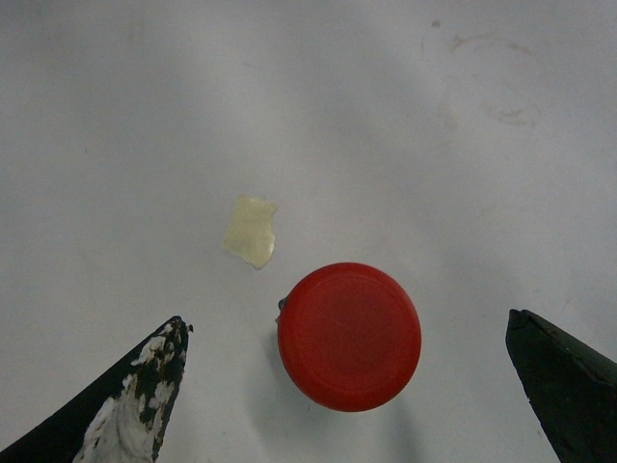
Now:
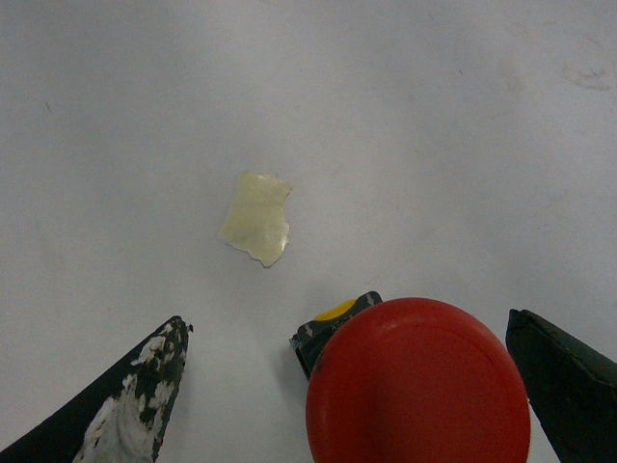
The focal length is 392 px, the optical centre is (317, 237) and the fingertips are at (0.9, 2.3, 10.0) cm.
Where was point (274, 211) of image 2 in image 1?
[263, 226]
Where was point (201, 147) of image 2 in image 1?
[205, 178]
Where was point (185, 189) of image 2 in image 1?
[193, 211]
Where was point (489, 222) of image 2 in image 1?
[433, 229]
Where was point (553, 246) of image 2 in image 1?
[485, 247]
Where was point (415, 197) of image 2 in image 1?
[374, 211]
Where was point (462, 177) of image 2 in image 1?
[411, 195]
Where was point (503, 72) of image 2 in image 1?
[441, 114]
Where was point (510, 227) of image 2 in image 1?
[450, 233]
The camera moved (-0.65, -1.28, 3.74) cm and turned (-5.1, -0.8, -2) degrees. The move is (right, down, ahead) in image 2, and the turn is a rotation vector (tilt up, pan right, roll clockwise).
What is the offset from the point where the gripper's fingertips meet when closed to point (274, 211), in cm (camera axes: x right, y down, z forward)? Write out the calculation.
In image 1: (263, 226)
Lens distortion: small
Corrected for the turn = (263, 226) rotated by (5.1, 0.8, 2) degrees = (269, 189)
Shift in y = 189 − 211 = -22 px
Pixels from centre = 189 − 237 = -48 px
Depth = (focal length × move down − pixels from centre × move ahead) ÷ shift = (392 × (-1.28) − (-48) × 3.74) ÷ (-22) = (-501.76 − (-179.52)) ÷ (-22) = -322.24 ÷ (-22) = 14.6 cm
Right of the camera = (x − centre x) × depth ÷ focal length = (274 − 317) × 14.6 ÷ 392 = -1.6 cm
Down from the camera = (y − centre y) × depth ÷ focal length = (211 − 237) × 14.6 ÷ 392 = -1.0 cm
Offset = (right, down, depth) − fingertips = (-1.6, -1.0, 14.6) − (0.9, 2.3, 10.0) = (-2.5, -3.3, 4.6) cm
Between the fingers? no
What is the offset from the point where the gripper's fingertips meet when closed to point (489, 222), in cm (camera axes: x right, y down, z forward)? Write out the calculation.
In image 1: (433, 229)
Lens distortion: small
Corrected for the turn = (433, 229) rotated by (5.1, 0.8, 2) degrees = (440, 198)
Shift in x = 440 − 489 = -49 px
Pixels from centre = 440 − 317 = 123 px
Depth = (focal length × move right − pixels from centre × move ahead) ÷ shift = (392 × (-0.65) − 123 × 3.74) ÷ (-49) = (-254.8 − 460.02) ÷ (-49) = -714.82 ÷ (-49) = 14.6 cm
Right of the camera = (x − centre x) × depth ÷ focal length = (489 − 317) × 14.6 ÷ 392 = 6.4 cm
Down from the camera = (y − centre y) × depth ÷ focal length = (222 − 237) × 14.6 ÷ 392 = -0.6 cm
Offset = (right, down, depth) − fingertips = (6.4, -0.6, 14.6) − (0.9, 2.3, 10.0) = (5.5, -2.9, 4.6) cm
Between the fingers? no
